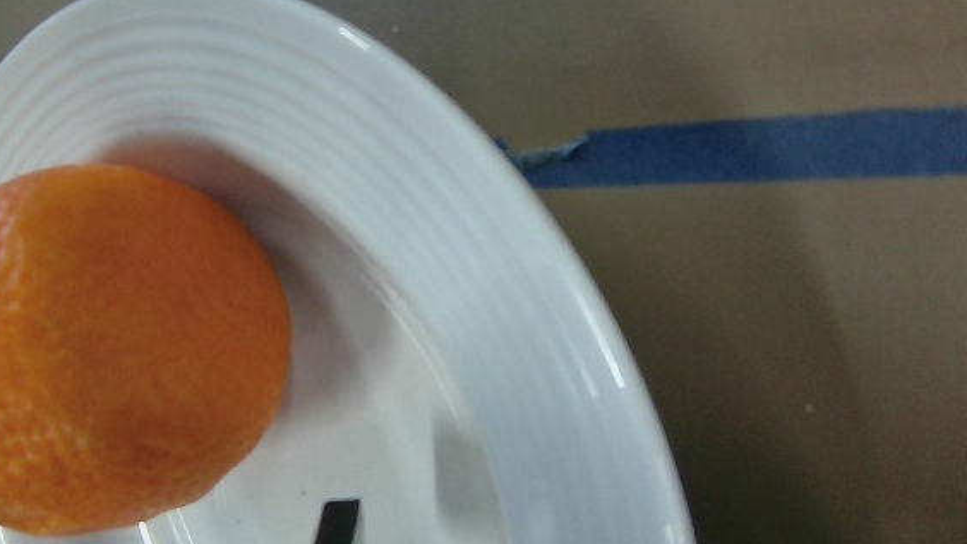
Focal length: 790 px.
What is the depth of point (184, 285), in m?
0.15
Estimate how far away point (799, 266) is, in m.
0.12
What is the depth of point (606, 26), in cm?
13.6
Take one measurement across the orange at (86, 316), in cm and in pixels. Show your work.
Real size ≈ 6.8 cm
Edge pixels: (73, 165), (106, 527)
Size in pixels = √((106 − 73)² + (527 − 165)²) = 364 px
